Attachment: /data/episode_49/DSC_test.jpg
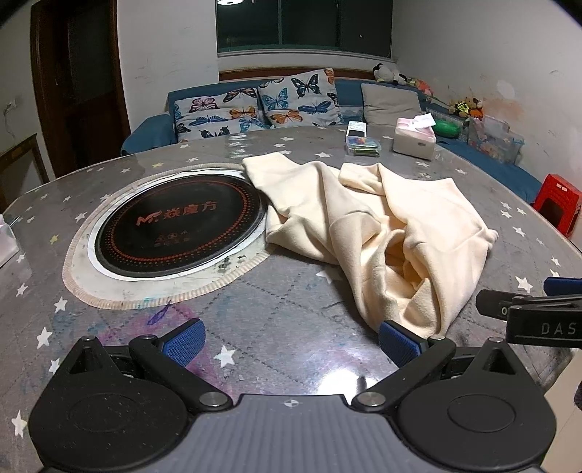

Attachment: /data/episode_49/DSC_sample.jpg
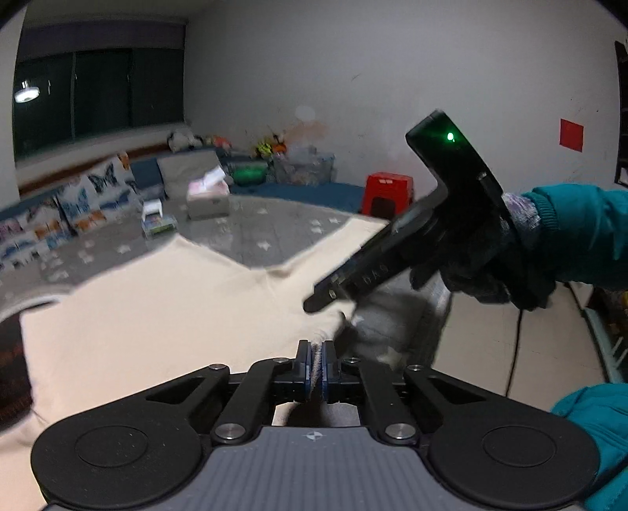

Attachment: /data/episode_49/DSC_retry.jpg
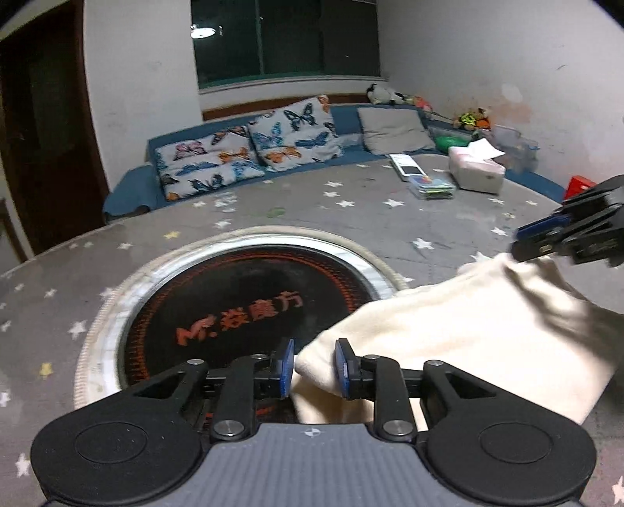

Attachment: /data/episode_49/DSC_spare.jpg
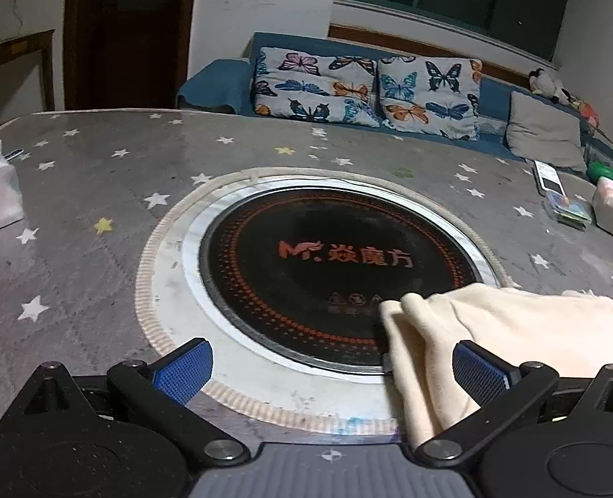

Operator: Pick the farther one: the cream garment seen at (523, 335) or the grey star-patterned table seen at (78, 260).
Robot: the grey star-patterned table
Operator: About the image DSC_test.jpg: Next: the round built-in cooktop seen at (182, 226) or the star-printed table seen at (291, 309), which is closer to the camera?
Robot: the star-printed table
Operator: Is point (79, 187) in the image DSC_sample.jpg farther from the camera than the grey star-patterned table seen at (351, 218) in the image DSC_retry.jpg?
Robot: yes
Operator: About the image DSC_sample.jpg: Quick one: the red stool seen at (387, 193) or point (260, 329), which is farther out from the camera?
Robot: the red stool seen at (387, 193)
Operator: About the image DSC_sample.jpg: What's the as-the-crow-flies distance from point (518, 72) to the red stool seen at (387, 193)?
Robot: roughly 136.7 cm
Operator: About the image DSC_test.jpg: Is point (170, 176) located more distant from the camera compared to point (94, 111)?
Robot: no
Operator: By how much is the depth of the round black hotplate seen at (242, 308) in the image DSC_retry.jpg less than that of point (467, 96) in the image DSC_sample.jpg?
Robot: 128.5 cm
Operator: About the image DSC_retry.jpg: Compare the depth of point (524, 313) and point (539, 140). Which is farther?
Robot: point (539, 140)
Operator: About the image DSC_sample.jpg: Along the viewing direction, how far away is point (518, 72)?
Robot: roughly 125.7 cm
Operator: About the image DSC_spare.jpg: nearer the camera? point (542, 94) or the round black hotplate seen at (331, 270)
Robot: the round black hotplate seen at (331, 270)
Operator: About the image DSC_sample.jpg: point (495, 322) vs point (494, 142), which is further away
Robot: point (494, 142)
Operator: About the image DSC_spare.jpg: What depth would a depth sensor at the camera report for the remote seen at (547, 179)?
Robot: roughly 53.5 cm
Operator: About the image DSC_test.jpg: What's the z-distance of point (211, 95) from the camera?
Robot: roughly 166.4 cm
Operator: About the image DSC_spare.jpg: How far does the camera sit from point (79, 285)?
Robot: roughly 23.3 cm
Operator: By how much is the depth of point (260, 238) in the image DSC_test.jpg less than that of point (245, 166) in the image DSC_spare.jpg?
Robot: 13.4 cm
